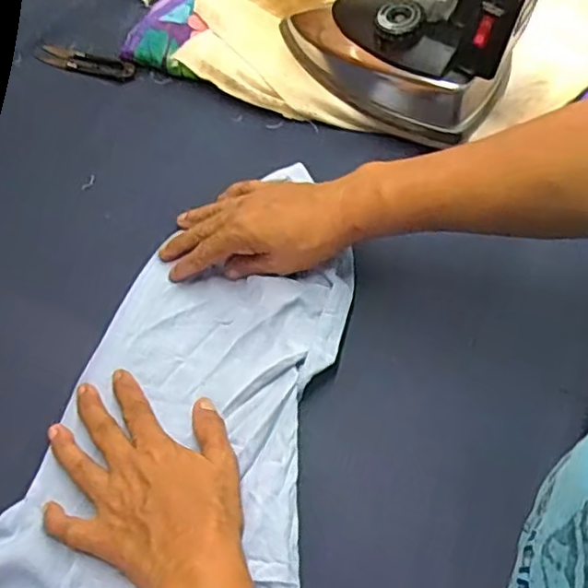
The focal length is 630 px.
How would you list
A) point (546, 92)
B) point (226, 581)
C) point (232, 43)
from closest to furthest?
point (226, 581), point (546, 92), point (232, 43)

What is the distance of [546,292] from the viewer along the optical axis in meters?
0.439

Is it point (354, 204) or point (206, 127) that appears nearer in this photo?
point (354, 204)

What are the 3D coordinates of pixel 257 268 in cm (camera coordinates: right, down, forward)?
(-2.6, -1.8, 44.2)

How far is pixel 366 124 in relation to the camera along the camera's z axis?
51.6 cm

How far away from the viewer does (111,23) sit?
2.020 ft

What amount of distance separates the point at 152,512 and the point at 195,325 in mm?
139

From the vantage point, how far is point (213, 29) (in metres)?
0.566

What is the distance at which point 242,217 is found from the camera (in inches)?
16.86

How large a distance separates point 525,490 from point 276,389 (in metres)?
0.173

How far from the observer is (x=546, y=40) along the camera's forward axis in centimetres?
51.1

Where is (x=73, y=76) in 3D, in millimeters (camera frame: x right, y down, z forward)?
(-204, -202, 578)

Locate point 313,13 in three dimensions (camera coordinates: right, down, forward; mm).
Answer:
(17, -245, 545)

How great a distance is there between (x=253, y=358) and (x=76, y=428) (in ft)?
0.410

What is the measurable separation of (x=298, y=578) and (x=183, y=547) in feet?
0.245

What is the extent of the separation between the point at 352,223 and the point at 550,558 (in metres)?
0.217

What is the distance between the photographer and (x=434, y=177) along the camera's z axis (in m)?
0.368

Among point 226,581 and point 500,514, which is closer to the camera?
point 226,581

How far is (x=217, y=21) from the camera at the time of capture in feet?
1.869

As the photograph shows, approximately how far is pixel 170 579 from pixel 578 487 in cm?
20.5

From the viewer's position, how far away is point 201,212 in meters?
0.479

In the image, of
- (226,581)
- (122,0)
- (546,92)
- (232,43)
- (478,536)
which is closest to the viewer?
(226,581)

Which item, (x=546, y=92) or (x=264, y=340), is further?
(x=546, y=92)
